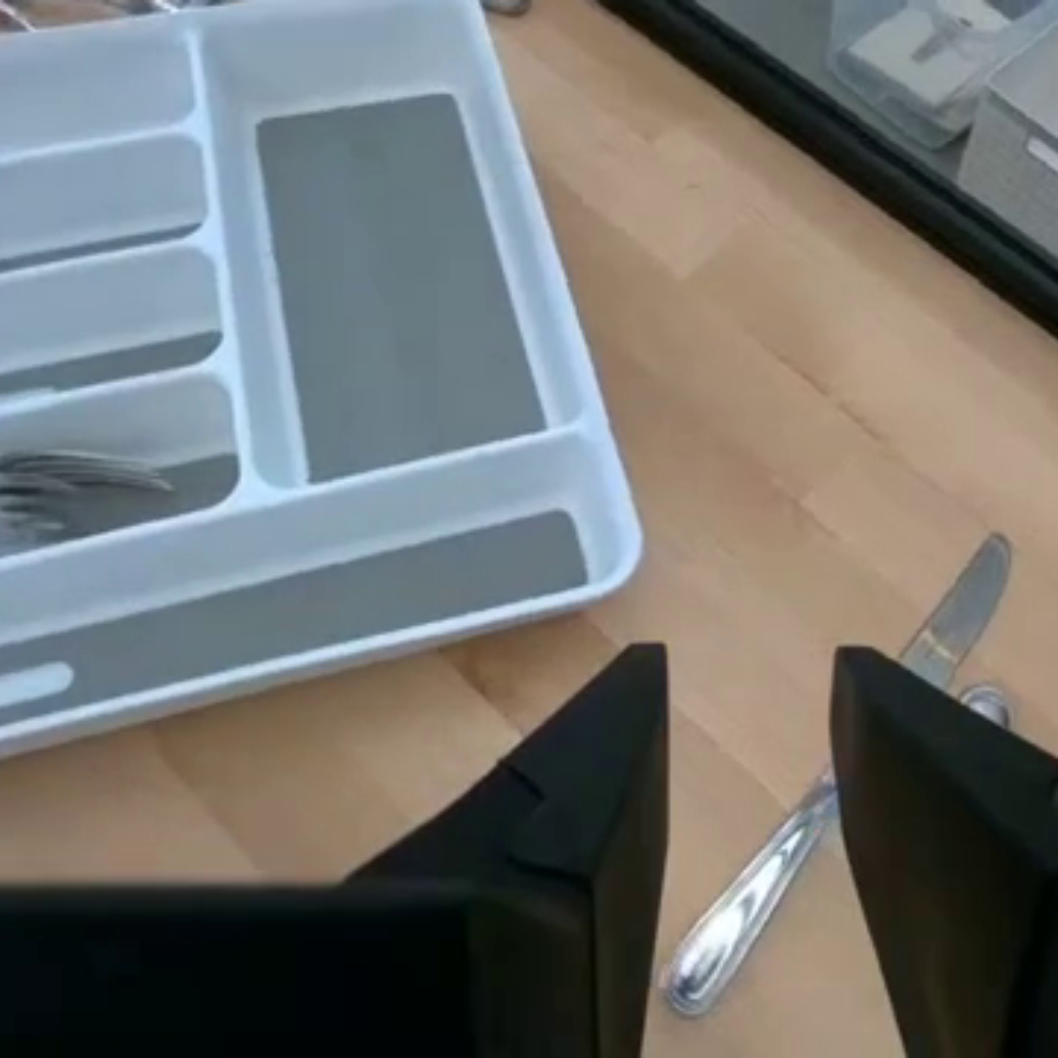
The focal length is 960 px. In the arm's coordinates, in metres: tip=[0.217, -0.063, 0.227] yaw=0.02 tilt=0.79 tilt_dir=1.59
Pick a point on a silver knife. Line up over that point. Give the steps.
Silver knife: at (709, 956)
Going straight down, the gripper lands at: (697, 878)
Gap right in the picture: about 0.005 m
Gap up in the picture: about -0.024 m
Picture right, in the arm's axes = (cos(yaw), sin(yaw)) = (cos(0.02), sin(0.02)) = (1.000, 0.020)
Picture up, in the arm's axes = (-sin(yaw), cos(yaw)) = (-0.020, 1.000)
Move = gap right * picture right + gap up * picture up = 0.005 * (1.000, 0.020) + (-0.024) * (-0.020, 1.000) = (0.005, -0.024) m
Goal = tip + move = (0.217, -0.063) + (0.005, -0.024) = (0.222, -0.087) m
Length of the move = sqrt(0.005^2 + (-0.024)^2) = 0.025 m
Lined up before moving (within 0.02 m)? 0.025 >= 0.02, so no
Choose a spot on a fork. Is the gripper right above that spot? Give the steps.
Fork: at (22, 486)
Going straight down, the gripper lands at: (697, 878)
Gap right in the picture: about -0.245 m
Gap up in the picture: about 0.130 m
Picture right, in the arm's axes = (cos(yaw), sin(yaw)) = (cos(0.02), sin(0.02)) = (1.000, 0.020)
Picture up, in the arm's axes = (-sin(yaw), cos(yaw)) = (-0.020, 1.000)
Move = gap right * picture right + gap up * picture up = -0.245 * (1.000, 0.020) + 0.130 * (-0.020, 1.000) = (-0.248, 0.125) m
Goal = tip + move = (0.217, -0.063) + (-0.248, 0.125) = (-0.031, 0.062) m
Length of the move = sqrt((-0.248)^2 + 0.125^2) = 0.278 m
Lined up (within 0.02 m)? 0.278 >= 0.02, so no
